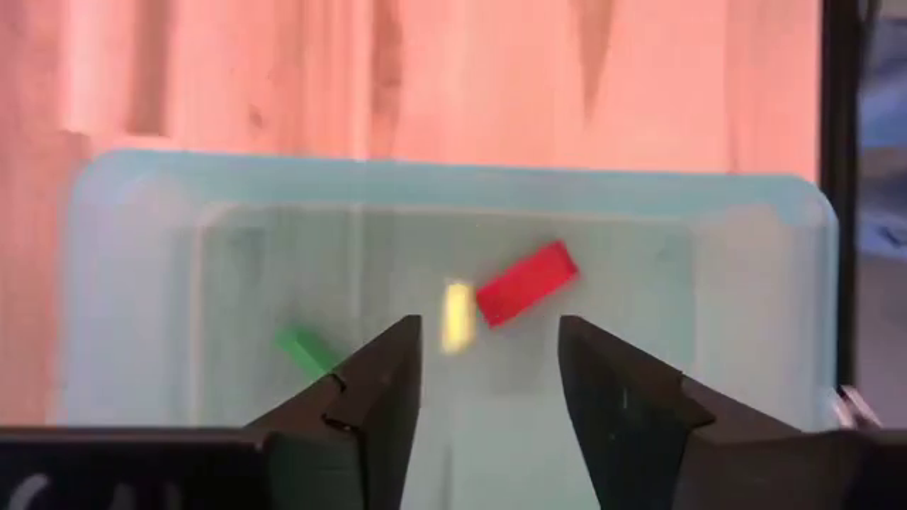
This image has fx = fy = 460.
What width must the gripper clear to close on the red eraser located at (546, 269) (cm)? It's about 2.0 cm across.
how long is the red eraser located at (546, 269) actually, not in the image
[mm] I make the red eraser located at (546, 269) about 49 mm.
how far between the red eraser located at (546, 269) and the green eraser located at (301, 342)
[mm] About 116 mm, straight-line.
